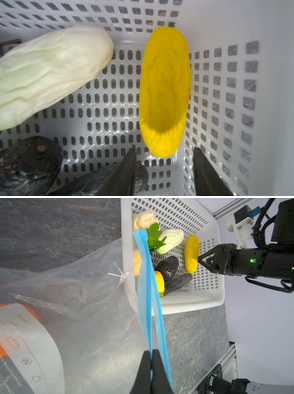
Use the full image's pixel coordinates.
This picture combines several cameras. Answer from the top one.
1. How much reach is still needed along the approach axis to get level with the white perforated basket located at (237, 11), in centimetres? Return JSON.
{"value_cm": 2.1}
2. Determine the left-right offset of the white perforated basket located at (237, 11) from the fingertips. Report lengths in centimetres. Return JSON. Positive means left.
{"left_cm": -4.3}
